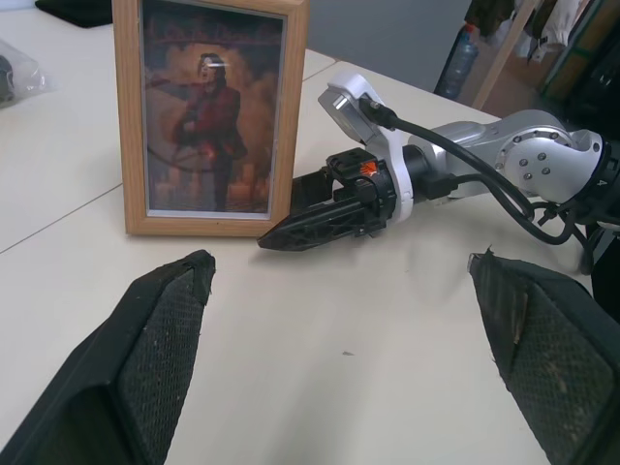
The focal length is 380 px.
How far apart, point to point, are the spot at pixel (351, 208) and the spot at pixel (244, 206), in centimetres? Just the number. 7.8
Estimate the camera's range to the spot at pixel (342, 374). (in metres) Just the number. 0.230
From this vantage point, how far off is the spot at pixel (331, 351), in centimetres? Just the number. 24.0
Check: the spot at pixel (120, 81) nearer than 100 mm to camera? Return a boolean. false
